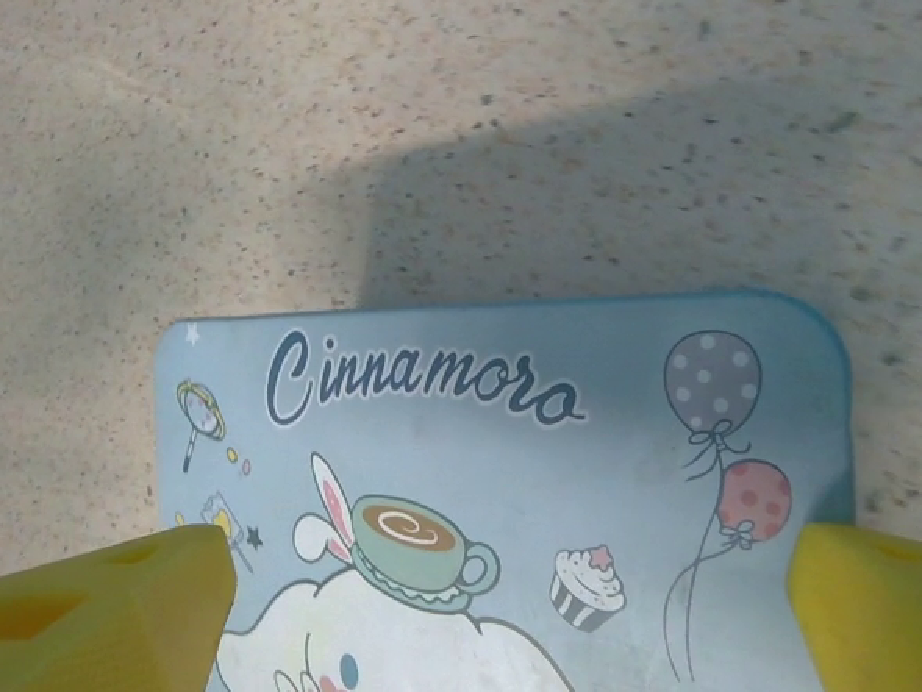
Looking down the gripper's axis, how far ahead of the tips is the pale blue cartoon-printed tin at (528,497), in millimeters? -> Approximately 22 mm.
